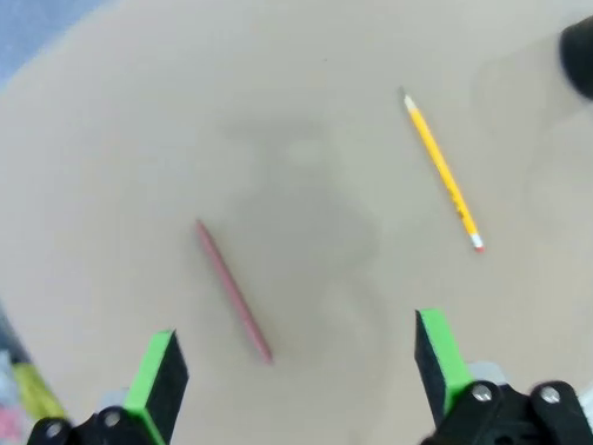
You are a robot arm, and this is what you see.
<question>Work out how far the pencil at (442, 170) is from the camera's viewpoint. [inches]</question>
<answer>13.9 inches or so.</answer>
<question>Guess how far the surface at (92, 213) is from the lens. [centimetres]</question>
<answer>Approximately 36.7 centimetres.</answer>
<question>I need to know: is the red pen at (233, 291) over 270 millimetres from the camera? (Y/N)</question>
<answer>Y.</answer>
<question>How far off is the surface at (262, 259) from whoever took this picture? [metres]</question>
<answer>About 0.368 metres.</answer>
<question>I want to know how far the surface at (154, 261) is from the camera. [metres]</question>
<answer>Close to 0.370 metres.</answer>
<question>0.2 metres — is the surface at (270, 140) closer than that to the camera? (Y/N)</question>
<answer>N.</answer>
